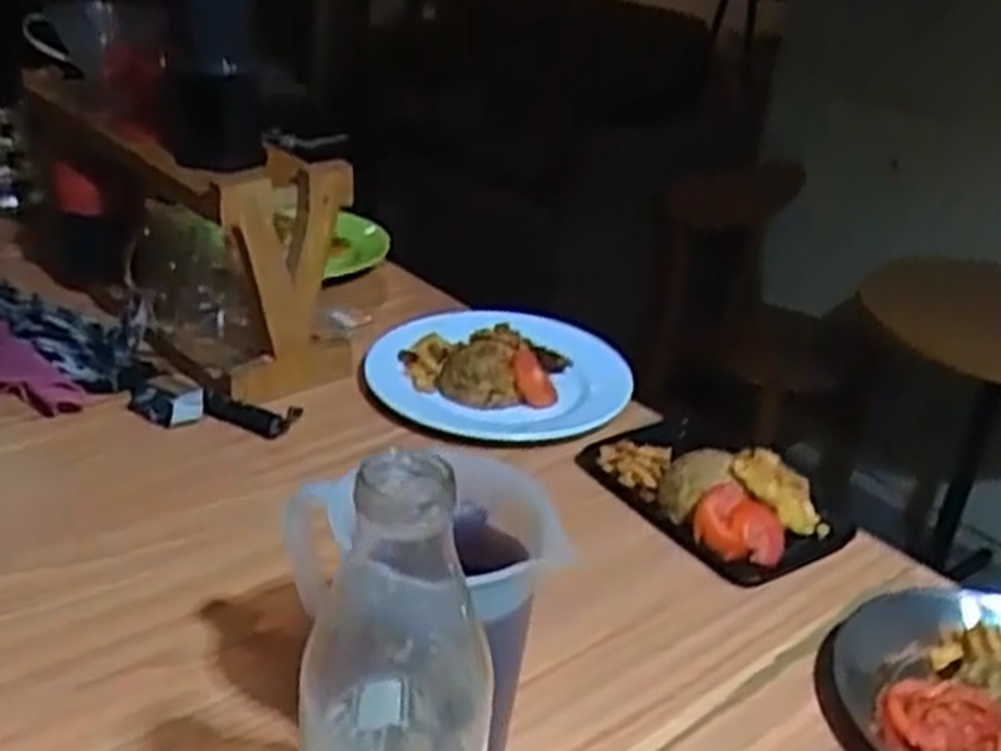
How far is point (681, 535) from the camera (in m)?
0.857
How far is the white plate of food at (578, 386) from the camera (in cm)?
102.9
